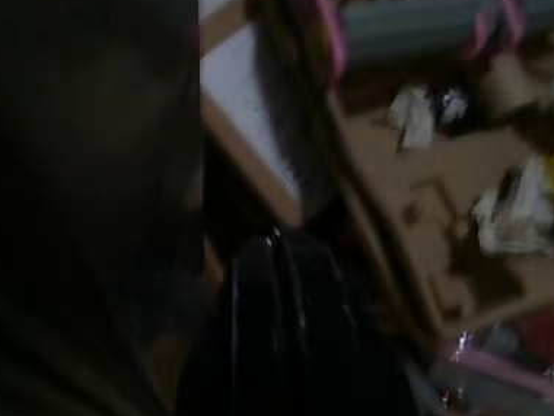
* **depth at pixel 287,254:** 4 in
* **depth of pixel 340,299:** 3 in
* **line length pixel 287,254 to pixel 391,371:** 1 in
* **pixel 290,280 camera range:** 4 in
